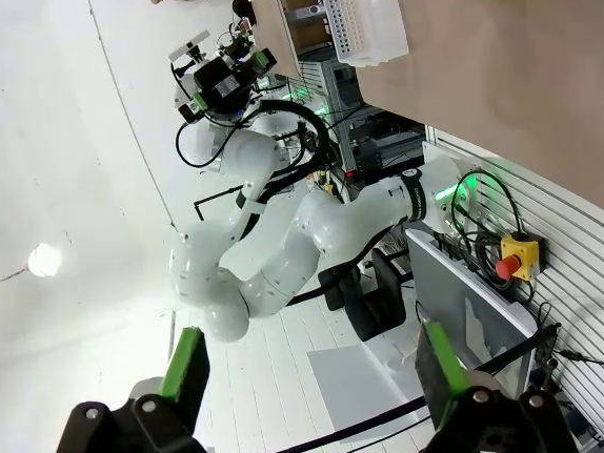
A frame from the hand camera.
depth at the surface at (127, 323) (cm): 375
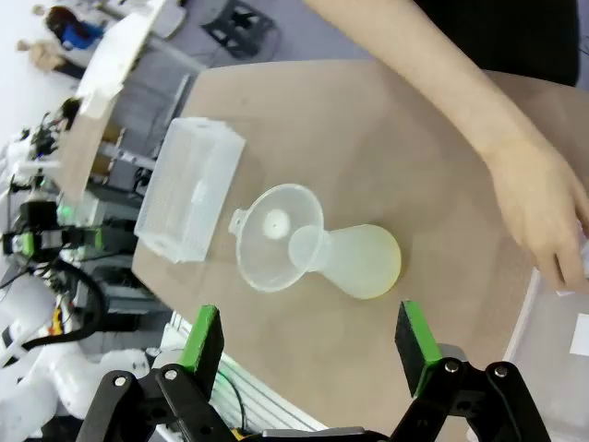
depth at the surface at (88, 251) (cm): 151
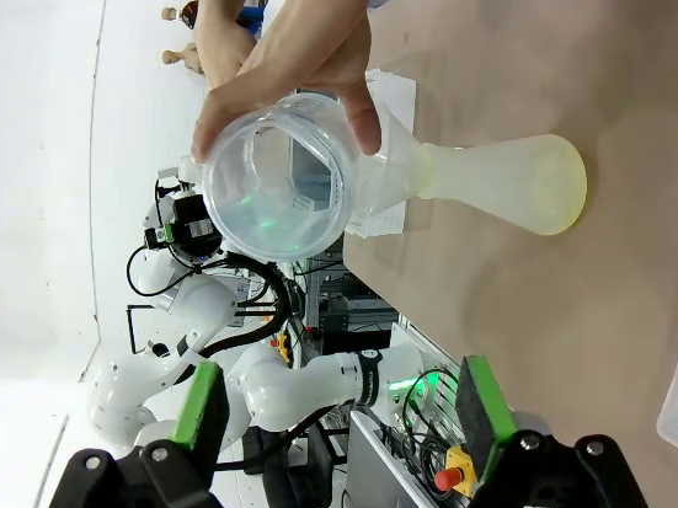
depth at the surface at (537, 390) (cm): 45
